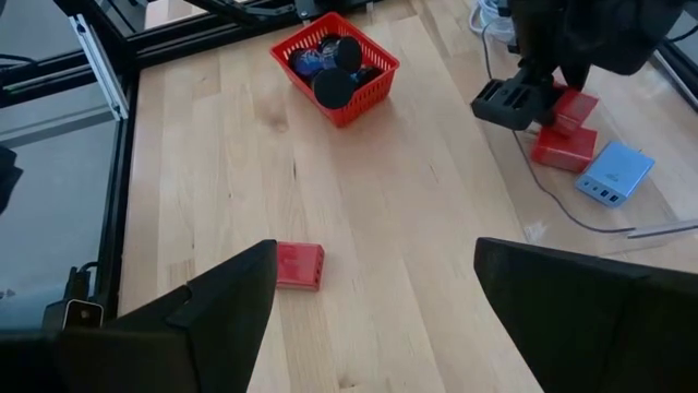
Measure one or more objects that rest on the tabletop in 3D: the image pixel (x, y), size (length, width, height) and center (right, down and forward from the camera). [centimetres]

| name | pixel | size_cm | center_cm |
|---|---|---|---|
| blue box | [612, 178] | [6.3, 4.6, 2.9] | [28.0, -2.0, 37.6] |

